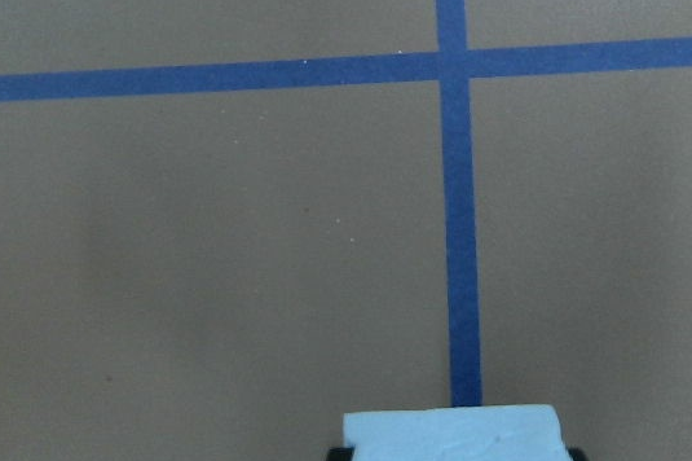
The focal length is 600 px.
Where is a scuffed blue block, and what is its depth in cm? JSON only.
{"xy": [521, 433], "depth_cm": 14.8}
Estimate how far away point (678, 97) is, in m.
0.196
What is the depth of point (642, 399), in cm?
18.7
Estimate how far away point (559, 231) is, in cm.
19.5
